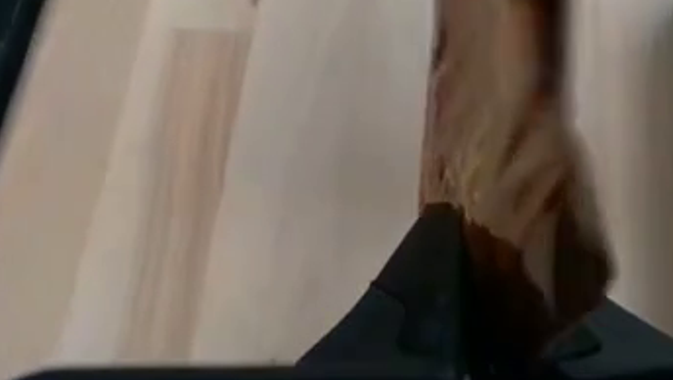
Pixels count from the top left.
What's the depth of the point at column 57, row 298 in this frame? The point at column 57, row 298 sits about 9.3 inches away.
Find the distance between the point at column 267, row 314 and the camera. 8.9 inches or so.
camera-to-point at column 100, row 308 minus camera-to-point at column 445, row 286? Close to 6.2 inches.
